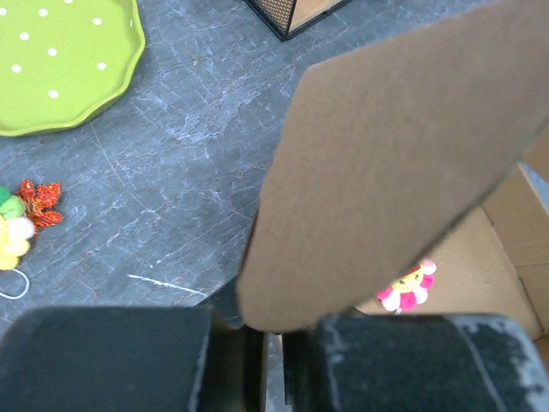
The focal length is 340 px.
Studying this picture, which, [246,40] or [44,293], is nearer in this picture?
[44,293]

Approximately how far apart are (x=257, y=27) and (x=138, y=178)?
0.681 feet

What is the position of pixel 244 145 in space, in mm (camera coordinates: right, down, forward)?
(-34, -60, 327)

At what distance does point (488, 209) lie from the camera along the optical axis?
1.137ft

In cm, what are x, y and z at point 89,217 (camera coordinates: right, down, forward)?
(-16.2, 0.9, 28.5)

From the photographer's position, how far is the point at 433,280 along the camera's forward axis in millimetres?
317

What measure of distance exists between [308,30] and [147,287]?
0.316 m

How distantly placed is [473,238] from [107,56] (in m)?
0.402

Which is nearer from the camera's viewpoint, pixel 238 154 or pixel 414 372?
pixel 414 372

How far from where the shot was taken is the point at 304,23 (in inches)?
14.49

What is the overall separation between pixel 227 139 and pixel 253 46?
112 mm

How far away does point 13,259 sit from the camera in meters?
0.260

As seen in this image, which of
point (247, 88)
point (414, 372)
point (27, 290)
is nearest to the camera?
point (414, 372)

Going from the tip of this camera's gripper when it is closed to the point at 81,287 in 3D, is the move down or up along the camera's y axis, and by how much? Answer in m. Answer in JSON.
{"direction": "down", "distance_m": 0.046}

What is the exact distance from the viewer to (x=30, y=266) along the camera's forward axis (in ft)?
0.880

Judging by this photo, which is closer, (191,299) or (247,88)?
(191,299)

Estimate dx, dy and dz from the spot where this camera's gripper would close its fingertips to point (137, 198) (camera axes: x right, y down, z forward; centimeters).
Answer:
(-12.3, -2.6, 14.7)

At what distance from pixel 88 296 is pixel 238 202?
0.145m

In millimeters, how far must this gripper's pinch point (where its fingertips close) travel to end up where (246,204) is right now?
167

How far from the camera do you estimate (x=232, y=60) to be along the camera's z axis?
347mm

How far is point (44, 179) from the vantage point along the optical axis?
0.286 metres

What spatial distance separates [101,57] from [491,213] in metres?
0.414

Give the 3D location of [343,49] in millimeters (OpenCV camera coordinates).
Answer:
(72, -178, 377)

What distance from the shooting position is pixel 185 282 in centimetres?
28.7

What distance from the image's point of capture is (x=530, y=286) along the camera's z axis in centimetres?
33.2

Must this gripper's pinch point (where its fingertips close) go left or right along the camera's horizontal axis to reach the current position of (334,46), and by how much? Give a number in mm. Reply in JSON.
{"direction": "right", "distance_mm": 64}

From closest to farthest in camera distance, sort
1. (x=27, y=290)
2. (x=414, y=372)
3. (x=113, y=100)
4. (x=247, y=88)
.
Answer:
1. (x=414, y=372)
2. (x=27, y=290)
3. (x=113, y=100)
4. (x=247, y=88)
